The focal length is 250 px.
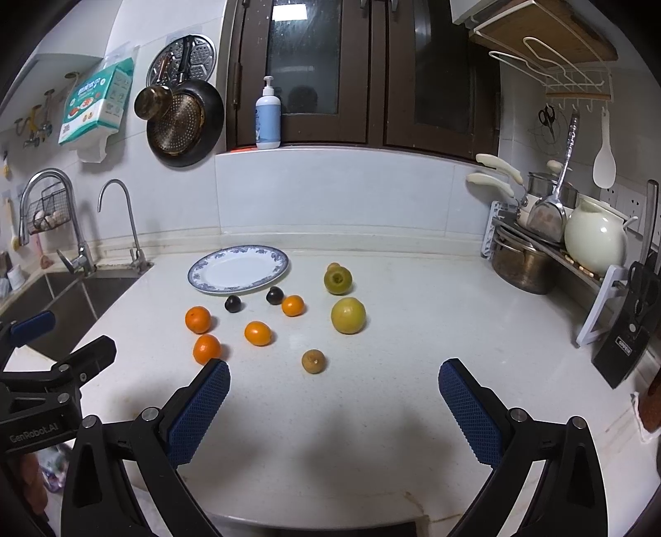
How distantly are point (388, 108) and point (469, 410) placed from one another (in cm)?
65.4

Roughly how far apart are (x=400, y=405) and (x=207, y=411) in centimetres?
22.2

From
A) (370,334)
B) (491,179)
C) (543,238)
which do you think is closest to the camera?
(370,334)

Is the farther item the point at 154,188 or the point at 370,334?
the point at 154,188

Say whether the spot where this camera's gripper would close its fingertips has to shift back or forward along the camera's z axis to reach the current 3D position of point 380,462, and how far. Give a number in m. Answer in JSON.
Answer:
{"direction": "forward", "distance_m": 0.059}

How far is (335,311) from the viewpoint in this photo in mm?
345

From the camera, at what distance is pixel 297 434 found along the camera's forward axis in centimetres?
21.5

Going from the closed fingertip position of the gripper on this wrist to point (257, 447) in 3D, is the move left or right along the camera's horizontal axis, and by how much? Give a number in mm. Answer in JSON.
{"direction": "left", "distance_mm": 74}

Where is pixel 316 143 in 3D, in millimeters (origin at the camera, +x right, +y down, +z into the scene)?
(-44, -345, 558)

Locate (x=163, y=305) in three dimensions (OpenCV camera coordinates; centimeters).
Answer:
(-31.2, 3.9, 38.8)

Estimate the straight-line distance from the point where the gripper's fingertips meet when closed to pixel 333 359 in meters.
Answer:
0.188

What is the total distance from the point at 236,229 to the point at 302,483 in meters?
0.567

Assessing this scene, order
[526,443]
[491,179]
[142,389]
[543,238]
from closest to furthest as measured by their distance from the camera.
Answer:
[526,443] → [142,389] → [543,238] → [491,179]

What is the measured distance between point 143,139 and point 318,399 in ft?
2.368

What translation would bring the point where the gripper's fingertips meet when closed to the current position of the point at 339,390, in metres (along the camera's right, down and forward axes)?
(0.004, 0.082, 0.136)

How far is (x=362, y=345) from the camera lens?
33.2cm

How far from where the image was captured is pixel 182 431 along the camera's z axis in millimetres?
62

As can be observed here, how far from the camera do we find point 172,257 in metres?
0.567

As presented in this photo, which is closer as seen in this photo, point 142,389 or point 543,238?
point 142,389

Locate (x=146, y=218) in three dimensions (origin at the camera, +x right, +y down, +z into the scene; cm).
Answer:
(-53.0, -18.4, 55.4)

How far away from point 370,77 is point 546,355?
0.696 m

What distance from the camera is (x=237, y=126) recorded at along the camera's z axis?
0.519 meters

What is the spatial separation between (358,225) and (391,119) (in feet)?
0.950

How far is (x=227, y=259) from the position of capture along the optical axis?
0.551 metres

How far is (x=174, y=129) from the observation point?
41.3 centimetres

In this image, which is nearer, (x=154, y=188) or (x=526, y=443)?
(x=526, y=443)

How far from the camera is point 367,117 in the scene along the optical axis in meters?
0.529
